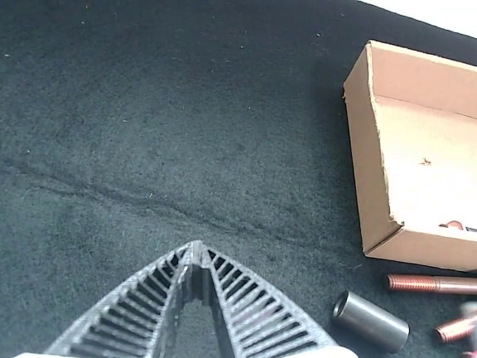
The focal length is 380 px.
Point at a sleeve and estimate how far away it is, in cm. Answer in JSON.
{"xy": [371, 319], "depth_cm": 16.6}
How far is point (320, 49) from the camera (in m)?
0.292
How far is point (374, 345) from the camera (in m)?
0.174
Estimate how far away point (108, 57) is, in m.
0.234
